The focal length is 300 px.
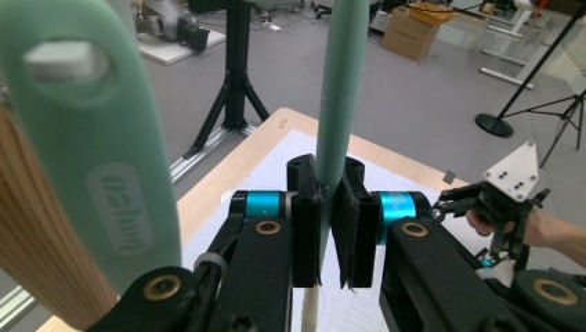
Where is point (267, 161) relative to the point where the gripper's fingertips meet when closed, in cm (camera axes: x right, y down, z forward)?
(-6.2, -1.4, 51.1)

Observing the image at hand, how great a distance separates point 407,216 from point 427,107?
2.44 metres

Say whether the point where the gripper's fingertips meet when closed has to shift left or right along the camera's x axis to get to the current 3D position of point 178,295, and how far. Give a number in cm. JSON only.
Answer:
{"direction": "left", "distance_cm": 3.1}

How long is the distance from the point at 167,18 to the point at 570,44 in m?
4.21

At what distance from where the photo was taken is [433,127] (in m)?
2.05

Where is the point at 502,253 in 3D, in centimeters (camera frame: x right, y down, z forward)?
(30.1, 12.8, 42.5)

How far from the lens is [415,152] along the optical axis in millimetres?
1812

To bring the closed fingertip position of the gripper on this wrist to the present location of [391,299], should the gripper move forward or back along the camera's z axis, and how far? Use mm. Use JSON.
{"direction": "back", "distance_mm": 37}

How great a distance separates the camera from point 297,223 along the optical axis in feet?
0.26

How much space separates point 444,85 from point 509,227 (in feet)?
8.37

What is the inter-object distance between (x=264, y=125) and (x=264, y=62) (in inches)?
69.35

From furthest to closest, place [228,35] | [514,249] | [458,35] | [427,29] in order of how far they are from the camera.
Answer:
1. [458,35]
2. [427,29]
3. [228,35]
4. [514,249]

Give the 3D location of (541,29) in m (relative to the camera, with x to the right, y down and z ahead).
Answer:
(2.792, -1.513, 3.334)

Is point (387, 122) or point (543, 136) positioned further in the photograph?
point (543, 136)

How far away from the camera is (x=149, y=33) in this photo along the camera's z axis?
2.17 metres

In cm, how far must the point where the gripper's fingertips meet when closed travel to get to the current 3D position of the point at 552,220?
49.3

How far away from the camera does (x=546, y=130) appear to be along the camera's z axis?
2305mm

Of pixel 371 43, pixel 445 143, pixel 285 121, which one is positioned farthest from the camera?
pixel 371 43

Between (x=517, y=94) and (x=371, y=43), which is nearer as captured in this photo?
(x=517, y=94)

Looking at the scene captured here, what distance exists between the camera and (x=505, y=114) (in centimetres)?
229.2

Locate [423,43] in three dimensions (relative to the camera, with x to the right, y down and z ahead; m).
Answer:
(1.226, -1.129, 2.778)

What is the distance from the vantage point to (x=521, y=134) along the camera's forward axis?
2191mm

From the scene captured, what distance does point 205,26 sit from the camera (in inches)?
100.85

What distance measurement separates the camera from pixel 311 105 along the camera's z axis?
2.01 metres

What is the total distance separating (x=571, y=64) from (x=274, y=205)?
4.55 m

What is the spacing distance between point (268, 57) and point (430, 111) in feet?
4.36

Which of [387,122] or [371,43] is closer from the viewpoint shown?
[387,122]
